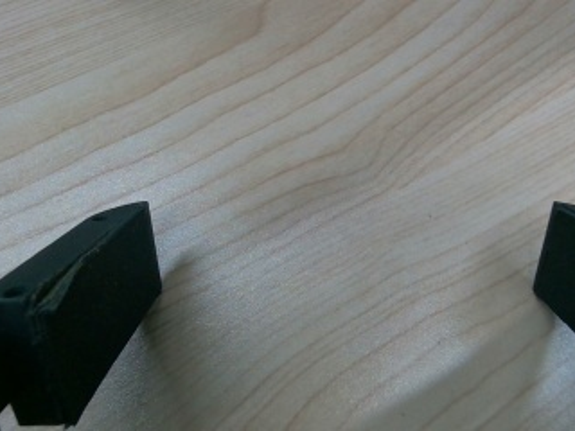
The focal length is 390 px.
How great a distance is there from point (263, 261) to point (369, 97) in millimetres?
80

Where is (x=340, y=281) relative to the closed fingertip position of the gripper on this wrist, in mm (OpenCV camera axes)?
(0, 14, 14)

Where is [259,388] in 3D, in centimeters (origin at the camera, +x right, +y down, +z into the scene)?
(-0.8, 5.1, 11.5)

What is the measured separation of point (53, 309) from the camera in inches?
2.57

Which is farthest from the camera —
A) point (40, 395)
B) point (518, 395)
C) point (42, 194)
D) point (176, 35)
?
point (176, 35)

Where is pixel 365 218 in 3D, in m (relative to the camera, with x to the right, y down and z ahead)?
(0.027, 0.001, 0.135)

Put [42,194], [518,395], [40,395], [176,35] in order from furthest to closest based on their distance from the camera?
[176,35] > [42,194] > [518,395] > [40,395]

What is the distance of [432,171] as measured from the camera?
14.1cm

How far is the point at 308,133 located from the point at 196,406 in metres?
0.100

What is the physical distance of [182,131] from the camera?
0.500 feet

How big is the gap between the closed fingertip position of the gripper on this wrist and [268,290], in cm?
3.2

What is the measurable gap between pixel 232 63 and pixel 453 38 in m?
0.098

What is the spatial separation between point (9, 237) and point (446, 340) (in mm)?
142

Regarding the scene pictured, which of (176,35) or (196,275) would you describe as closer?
(196,275)

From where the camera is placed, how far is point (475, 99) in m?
0.154

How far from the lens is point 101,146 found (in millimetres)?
151

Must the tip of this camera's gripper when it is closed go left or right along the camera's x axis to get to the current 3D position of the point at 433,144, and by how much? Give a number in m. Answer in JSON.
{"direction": "right", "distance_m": 0.039}

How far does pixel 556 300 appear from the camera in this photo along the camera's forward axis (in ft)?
0.282

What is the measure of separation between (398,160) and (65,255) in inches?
4.39

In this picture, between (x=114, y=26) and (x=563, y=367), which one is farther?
(x=114, y=26)

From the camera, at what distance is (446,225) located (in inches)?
5.20

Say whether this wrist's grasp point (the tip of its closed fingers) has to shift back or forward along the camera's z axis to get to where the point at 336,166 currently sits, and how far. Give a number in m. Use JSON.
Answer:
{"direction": "forward", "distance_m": 0.032}

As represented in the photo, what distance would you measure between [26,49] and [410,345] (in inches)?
7.65

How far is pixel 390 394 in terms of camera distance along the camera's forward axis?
0.367 ft

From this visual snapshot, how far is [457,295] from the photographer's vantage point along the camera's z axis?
0.400 ft

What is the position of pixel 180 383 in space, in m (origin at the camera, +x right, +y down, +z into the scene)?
(-0.031, 0.049, 0.116)
